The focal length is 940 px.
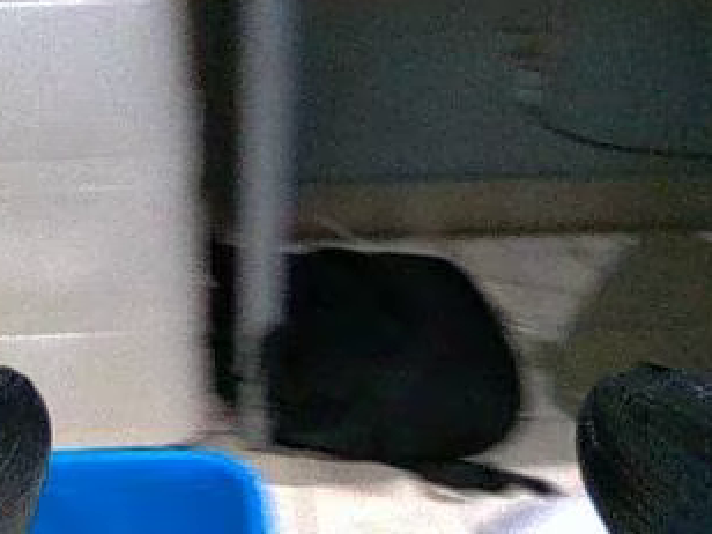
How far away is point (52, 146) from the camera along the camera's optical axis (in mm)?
828

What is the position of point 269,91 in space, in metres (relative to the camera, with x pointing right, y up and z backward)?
(-0.078, 0.155, -0.846)

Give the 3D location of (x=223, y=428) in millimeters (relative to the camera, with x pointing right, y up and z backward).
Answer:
(-157, -192, -1092)

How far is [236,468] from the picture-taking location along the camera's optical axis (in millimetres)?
643

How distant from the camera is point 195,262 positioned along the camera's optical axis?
0.928m

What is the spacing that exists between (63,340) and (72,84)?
10.70 inches

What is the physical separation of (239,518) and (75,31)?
426mm

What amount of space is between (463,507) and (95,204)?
50.9 cm

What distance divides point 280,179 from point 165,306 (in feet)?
0.567

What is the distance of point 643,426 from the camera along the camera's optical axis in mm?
93

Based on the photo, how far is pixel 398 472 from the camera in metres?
1.066

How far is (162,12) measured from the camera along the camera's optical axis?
2.584 feet

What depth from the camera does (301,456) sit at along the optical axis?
108.1cm

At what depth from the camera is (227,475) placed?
637 mm

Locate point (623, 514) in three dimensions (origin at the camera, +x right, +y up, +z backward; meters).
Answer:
(0.027, -0.026, -0.098)

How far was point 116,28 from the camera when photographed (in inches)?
30.84
